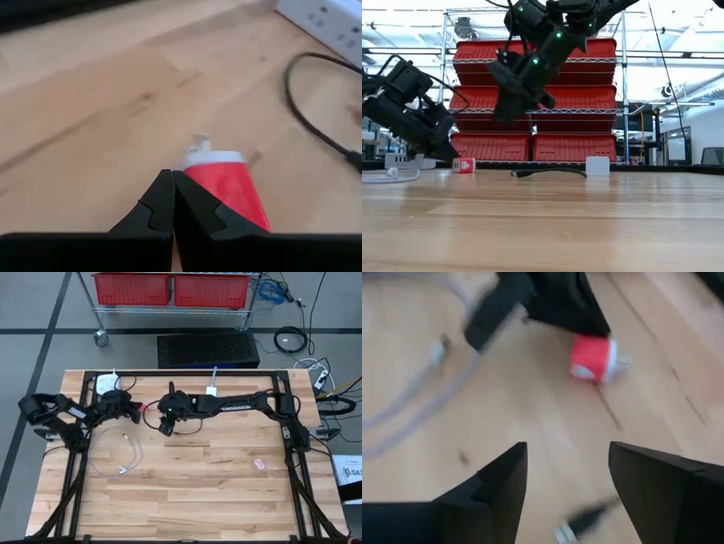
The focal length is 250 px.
the small red charger block at (229, 191) L/R	Right.
